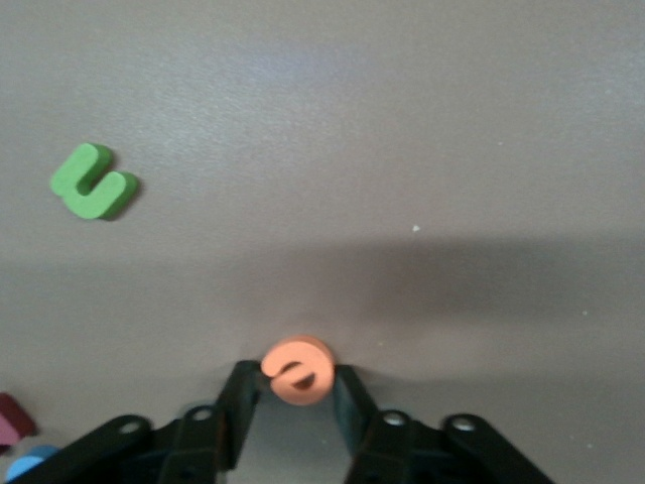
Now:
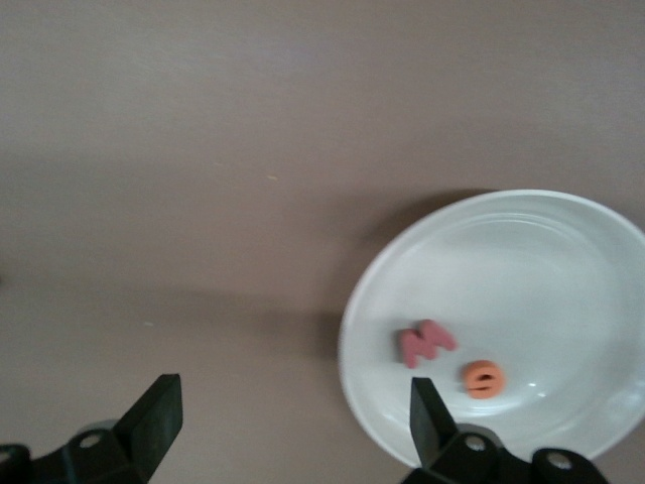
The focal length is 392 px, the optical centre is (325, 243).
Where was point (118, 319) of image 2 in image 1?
[360, 231]
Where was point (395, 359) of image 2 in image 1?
out of view
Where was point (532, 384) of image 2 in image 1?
out of view
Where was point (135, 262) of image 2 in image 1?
[394, 111]
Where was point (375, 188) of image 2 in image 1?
out of view
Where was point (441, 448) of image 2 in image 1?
on the gripper
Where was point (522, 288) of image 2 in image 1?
out of view
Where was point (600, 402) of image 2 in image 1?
out of view
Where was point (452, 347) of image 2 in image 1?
out of view
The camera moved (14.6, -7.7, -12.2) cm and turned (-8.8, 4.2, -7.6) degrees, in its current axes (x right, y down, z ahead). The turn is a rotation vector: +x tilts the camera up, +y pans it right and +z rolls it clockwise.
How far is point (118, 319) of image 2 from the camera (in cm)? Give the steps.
Match in image 1: (360, 231)
Lens distortion: small
With the camera's turn undone = (360, 231) rotated by (8.8, -4.2, 7.6) degrees = (337, 173)
Parallax in x = 337 - 118 = 219 px
Pixels from centre = 337 - 325 = 12 px
Depth = (focal length * move right - pixels from centre * move ahead) / parallax = (392 * 14.6 - 12 * (-12.2)) / 219 = (5723.2 - (-146.4)) / 219 = 5869.6 / 219 = 26.8 cm
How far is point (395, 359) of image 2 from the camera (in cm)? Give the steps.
Match in image 1: out of view, so can't triangulate
Estimated depth: about 25.9 cm
